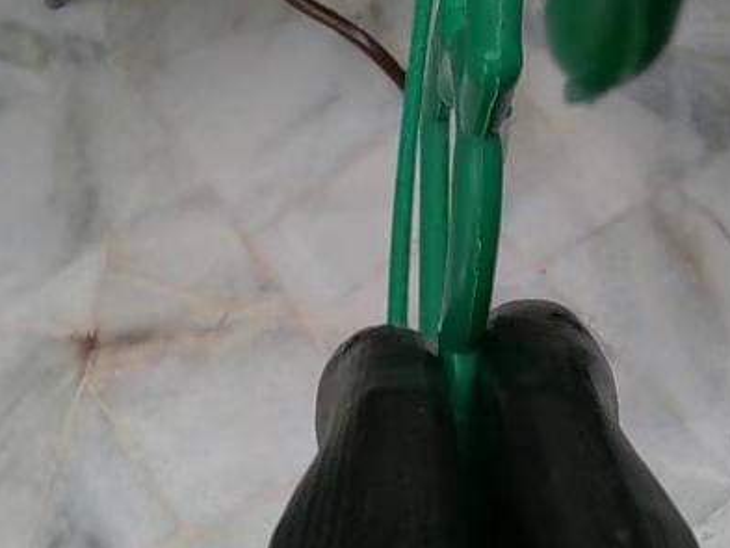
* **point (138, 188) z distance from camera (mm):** 964
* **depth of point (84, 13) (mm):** 1156
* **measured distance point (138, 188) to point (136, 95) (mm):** 161
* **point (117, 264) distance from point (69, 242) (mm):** 75
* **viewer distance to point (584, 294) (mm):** 815
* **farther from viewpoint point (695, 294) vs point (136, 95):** point (136, 95)
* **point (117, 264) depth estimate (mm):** 910
